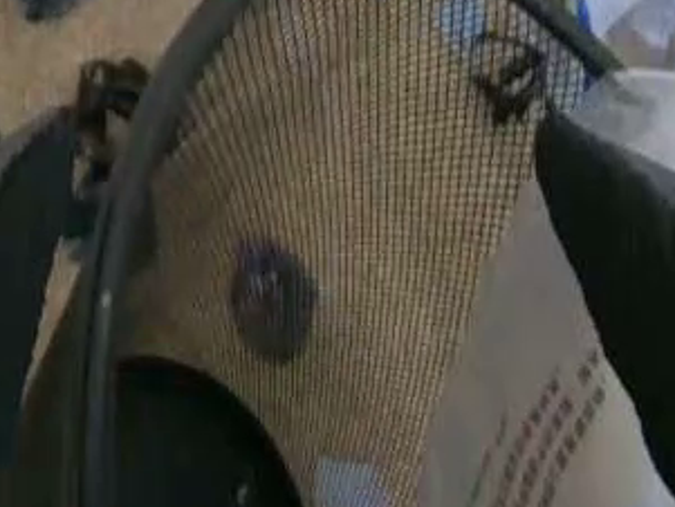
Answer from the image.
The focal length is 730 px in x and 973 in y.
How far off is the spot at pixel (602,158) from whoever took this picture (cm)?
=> Around 12.4 cm.
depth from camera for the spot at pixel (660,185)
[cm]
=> It's 11.4 cm away.
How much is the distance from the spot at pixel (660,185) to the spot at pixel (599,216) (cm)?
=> That's roughly 1.3 cm.
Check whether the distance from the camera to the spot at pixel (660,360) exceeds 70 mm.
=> Yes
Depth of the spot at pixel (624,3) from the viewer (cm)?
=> Estimated at 76.0 cm.
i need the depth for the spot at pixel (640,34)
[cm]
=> 76.1 cm from the camera.
